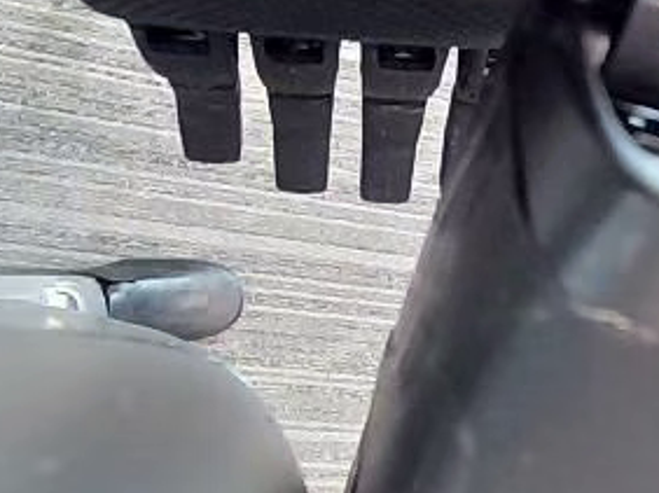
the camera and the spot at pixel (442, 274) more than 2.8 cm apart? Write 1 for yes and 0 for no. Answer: 1
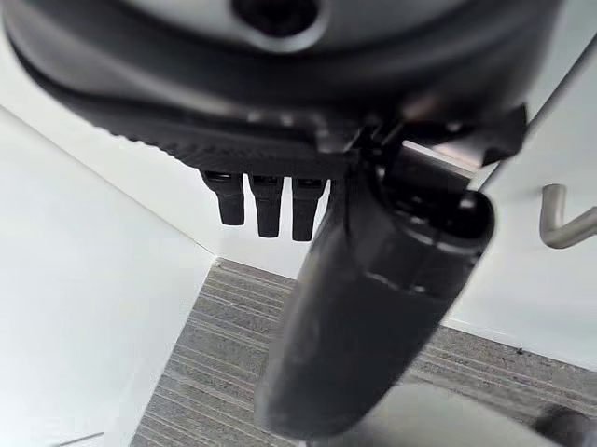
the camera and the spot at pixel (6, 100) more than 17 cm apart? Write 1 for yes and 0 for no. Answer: 1
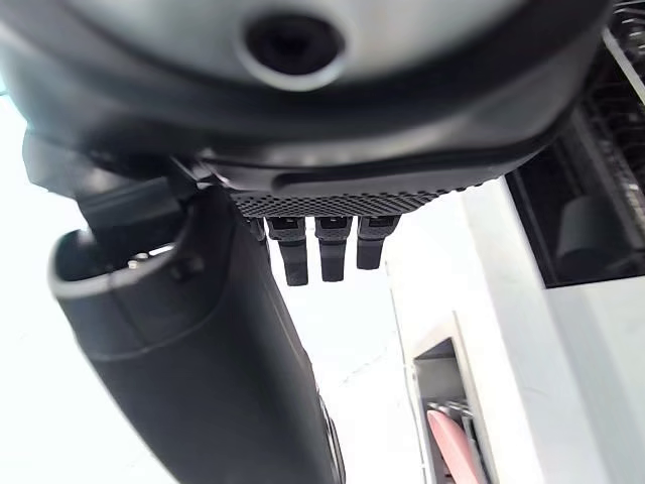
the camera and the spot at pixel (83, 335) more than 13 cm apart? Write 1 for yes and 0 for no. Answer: 0
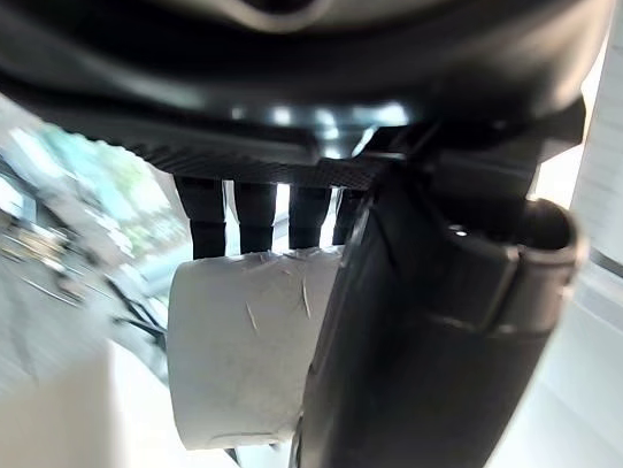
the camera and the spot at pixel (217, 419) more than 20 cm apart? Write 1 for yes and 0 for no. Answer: 0
